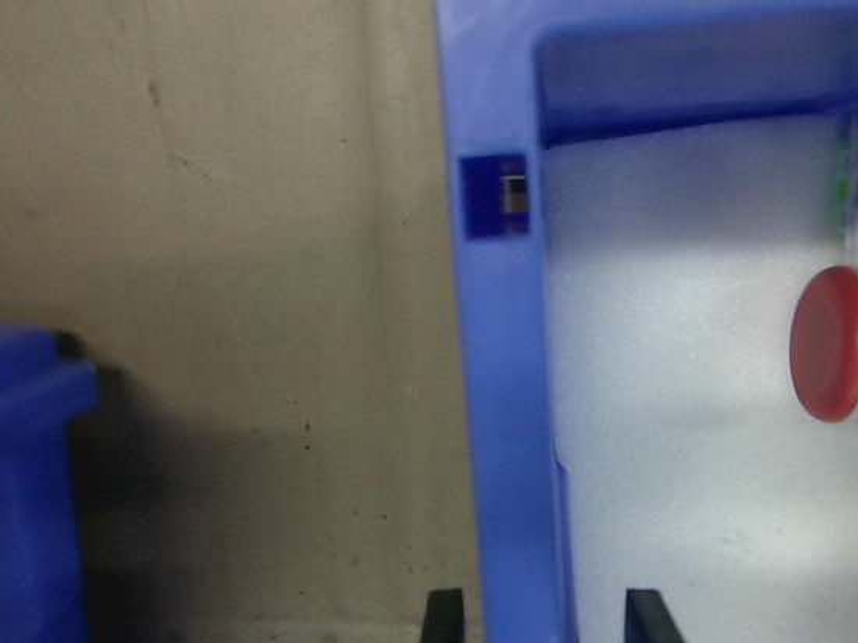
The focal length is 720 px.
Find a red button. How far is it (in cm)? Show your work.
Position in the image: (838, 342)
Opposite edges: (836, 266), (836, 422)
Size in the image = 422 − 266 = 156 px
Actual size ≈ 4.6 cm
Distance from the camera = focal length × actual size ÷ size in the image = 720 × 4.6 ÷ 156 = 21.2 cm
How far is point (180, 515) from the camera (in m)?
0.263
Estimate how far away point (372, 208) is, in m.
0.232
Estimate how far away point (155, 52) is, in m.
0.224
